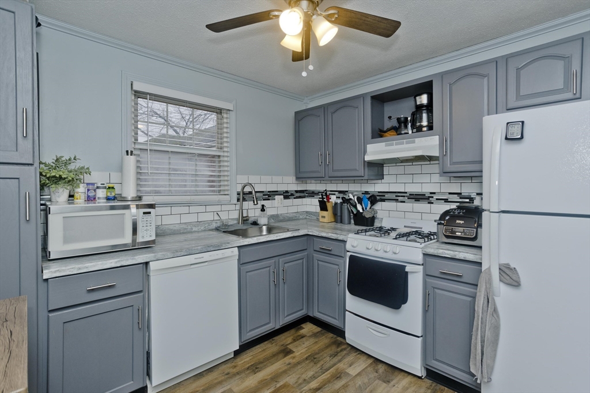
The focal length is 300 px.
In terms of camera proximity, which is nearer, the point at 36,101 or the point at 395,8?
the point at 36,101

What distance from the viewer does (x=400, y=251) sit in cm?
215

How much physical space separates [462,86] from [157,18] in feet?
7.25

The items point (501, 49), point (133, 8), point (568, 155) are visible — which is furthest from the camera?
point (501, 49)

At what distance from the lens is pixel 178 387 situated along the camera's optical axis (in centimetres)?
200

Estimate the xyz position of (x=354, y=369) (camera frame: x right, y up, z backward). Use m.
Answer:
(0.44, -1.29, -2.22)

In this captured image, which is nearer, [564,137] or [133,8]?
[564,137]

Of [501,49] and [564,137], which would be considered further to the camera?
[501,49]

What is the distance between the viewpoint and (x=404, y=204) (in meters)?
2.88

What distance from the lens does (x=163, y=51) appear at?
2.44 meters

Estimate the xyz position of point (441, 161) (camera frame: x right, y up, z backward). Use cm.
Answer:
(115, 27, -233)

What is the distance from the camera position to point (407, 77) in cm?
282

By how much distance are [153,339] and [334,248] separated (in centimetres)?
153

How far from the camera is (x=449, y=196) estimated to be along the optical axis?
2564mm

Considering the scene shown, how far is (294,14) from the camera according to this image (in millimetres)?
1436

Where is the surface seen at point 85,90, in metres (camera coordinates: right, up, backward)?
(-1.52, 0.77, -2.15)

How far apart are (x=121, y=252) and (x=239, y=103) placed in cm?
186

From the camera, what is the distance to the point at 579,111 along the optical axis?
143 centimetres

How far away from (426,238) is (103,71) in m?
2.74

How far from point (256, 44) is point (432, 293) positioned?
2.25 meters

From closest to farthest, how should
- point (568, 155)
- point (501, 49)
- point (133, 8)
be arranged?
1. point (568, 155)
2. point (133, 8)
3. point (501, 49)

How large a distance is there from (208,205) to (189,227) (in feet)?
0.90

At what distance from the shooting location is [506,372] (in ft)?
5.42
